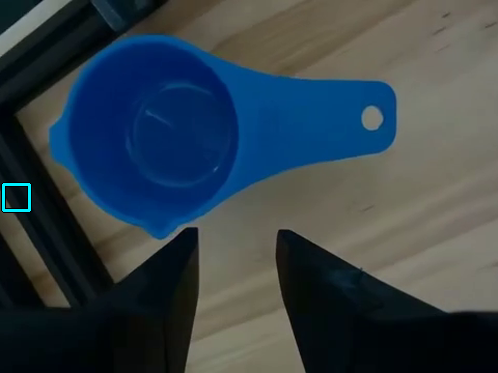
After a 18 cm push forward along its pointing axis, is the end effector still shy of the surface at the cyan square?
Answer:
No.
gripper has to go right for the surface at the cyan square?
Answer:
No.
